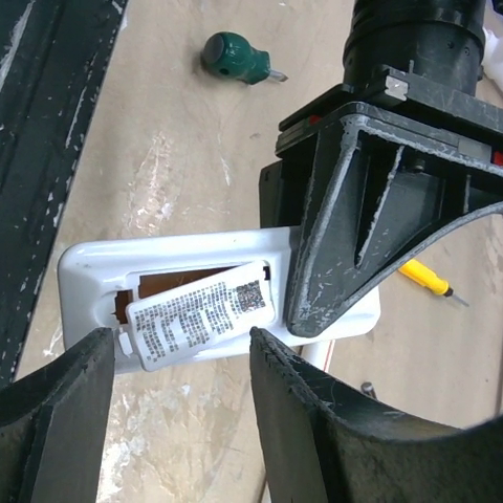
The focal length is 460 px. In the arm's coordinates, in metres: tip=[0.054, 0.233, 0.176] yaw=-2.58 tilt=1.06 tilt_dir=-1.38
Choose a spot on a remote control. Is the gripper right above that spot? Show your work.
Remote control: at (87, 267)
Going straight down, the gripper lands at: (165, 337)
Gap right in the picture ≈ -0.024 m
Gap up in the picture ≈ 0.023 m
Picture right, in the arm's axes = (cos(yaw), sin(yaw)) = (cos(-2.58), sin(-2.58)) = (-0.846, -0.533)
Picture up, in the arm's axes = (-sin(yaw), cos(yaw)) = (0.533, -0.846)
Move = gap right * picture right + gap up * picture up = -0.024 * (-0.846, -0.533) + 0.023 * (0.533, -0.846) = (0.033, -0.007) m
Target = tip + move = (0.054, 0.233) + (0.033, -0.007) = (0.087, 0.226) m
Length of the move = sqrt(0.033^2 + (-0.007)^2) = 0.034 m
Lined up (within 0.02 m)? 0.034 >= 0.02, so no
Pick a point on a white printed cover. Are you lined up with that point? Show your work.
White printed cover: at (196, 314)
Going straight down, the gripper lands at: (165, 337)
Gap right in the picture ≈ 0.011 m
Gap up in the picture ≈ 0.007 m
Picture right, in the arm's axes = (cos(yaw), sin(yaw)) = (cos(-2.58), sin(-2.58)) = (-0.846, -0.533)
Picture up, in the arm's axes = (-sin(yaw), cos(yaw)) = (0.533, -0.846)
Move = gap right * picture right + gap up * picture up = 0.011 * (-0.846, -0.533) + 0.007 * (0.533, -0.846) = (-0.006, -0.012) m
Target = tip + move = (0.054, 0.233) + (-0.006, -0.012) = (0.048, 0.221) m
Length of the move = sqrt((-0.006)^2 + (-0.012)^2) = 0.013 m
Lined up (within 0.02 m)? 0.013 < 0.02, so yes
